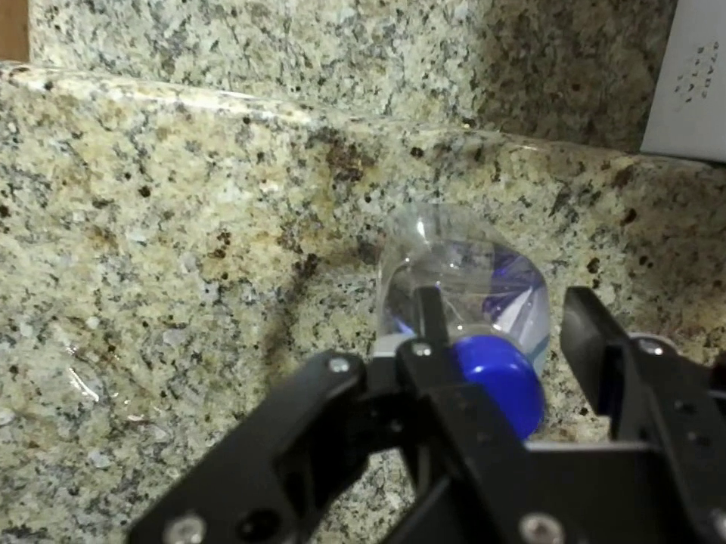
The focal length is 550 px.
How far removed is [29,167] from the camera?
319 millimetres

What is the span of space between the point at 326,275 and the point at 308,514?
227mm

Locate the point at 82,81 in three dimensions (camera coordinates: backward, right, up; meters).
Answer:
(-0.311, -0.150, 0.102)

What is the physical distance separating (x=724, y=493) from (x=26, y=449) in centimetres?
39.3

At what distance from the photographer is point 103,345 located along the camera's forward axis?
0.341m

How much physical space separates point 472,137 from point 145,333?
221 millimetres

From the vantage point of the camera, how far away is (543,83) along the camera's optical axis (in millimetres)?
402

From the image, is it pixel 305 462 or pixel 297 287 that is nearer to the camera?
pixel 305 462

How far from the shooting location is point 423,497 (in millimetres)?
88

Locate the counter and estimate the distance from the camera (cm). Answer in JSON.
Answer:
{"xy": [110, 227], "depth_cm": 32.4}

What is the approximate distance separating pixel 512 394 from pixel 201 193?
230mm

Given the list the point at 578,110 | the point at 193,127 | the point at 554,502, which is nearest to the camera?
the point at 554,502

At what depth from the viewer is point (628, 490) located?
0.277 feet

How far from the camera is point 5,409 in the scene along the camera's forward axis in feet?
1.161

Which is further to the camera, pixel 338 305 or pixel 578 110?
pixel 578 110

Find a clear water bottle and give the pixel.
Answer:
(449,265)

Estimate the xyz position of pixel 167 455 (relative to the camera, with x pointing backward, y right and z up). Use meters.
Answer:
(-0.356, -0.121, -0.115)

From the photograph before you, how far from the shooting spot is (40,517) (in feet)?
1.219

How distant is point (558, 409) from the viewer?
1.113 feet
